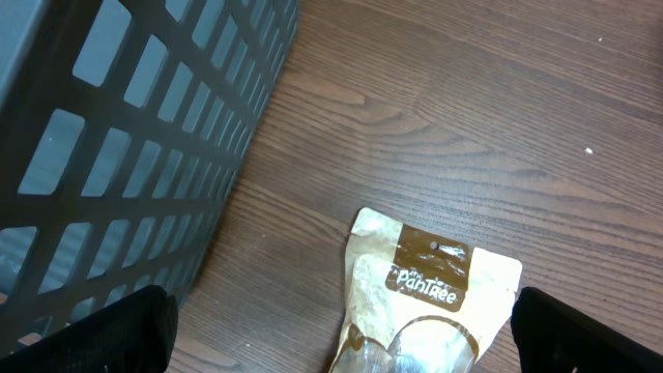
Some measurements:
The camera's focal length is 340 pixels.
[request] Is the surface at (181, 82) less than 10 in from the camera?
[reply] yes
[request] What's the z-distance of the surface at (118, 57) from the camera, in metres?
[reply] 0.109 m
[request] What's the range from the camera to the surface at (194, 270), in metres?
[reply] 0.292 m
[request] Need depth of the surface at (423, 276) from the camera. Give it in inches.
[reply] 11.9 in
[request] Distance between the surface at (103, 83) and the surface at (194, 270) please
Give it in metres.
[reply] 0.219 m
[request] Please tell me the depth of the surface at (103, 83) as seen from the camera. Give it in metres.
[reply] 0.107 m
